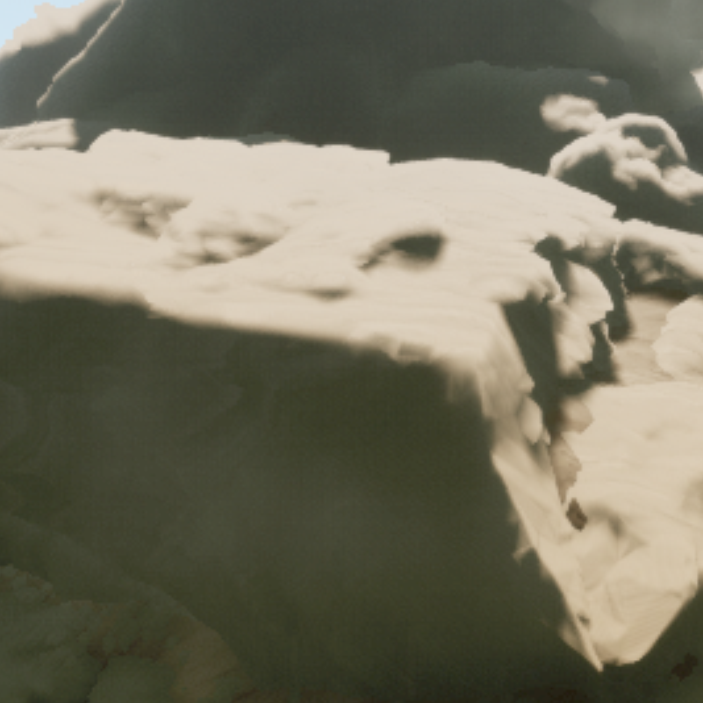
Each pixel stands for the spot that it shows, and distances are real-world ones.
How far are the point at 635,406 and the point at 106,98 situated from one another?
4717cm

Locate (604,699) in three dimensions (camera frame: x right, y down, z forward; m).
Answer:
(5.50, 7.57, 17.53)

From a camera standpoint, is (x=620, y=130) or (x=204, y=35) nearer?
(x=620, y=130)

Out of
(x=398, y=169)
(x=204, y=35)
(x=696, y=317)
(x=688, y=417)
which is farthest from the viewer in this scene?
(x=204, y=35)

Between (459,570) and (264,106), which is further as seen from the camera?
(264,106)

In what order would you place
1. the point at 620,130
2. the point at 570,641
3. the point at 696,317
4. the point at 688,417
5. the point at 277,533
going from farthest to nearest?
the point at 620,130 → the point at 696,317 → the point at 688,417 → the point at 277,533 → the point at 570,641

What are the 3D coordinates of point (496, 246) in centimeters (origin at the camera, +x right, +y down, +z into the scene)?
(468, -335, 2637)

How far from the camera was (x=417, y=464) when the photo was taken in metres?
20.3

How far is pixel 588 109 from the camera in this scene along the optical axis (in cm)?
4844

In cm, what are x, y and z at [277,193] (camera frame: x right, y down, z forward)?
(-228, -547, 3043)

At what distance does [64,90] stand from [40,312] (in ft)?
141

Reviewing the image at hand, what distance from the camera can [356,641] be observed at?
61.7 ft

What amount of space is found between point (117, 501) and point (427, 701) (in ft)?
32.4

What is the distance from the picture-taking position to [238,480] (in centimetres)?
2180

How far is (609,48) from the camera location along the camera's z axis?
60.5 m

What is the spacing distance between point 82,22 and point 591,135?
5268cm

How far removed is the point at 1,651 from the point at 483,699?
57.0 feet

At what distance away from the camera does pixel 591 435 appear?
23050mm

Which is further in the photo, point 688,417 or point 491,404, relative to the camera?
point 688,417

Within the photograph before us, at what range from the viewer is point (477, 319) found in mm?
22720

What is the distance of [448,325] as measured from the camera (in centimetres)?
2225

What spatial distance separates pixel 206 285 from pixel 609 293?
15413 millimetres

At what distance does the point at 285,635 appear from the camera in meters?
20.1
